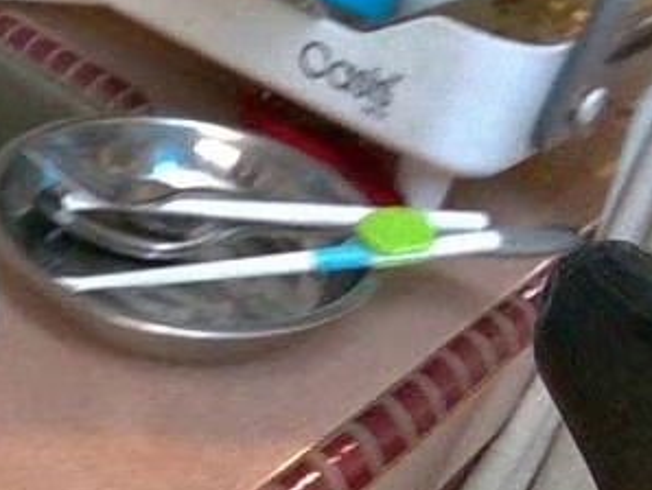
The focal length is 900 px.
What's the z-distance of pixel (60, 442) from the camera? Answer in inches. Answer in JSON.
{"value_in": 9.6}
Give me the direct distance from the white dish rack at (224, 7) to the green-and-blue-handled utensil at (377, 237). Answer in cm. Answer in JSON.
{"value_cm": 14.2}
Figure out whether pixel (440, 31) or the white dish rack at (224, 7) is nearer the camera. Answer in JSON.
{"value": "pixel (440, 31)"}
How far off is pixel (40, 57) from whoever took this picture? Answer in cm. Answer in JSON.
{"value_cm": 47.7}
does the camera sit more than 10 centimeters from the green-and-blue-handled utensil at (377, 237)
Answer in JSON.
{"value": true}
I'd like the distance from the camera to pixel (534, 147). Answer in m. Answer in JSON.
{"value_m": 0.365}
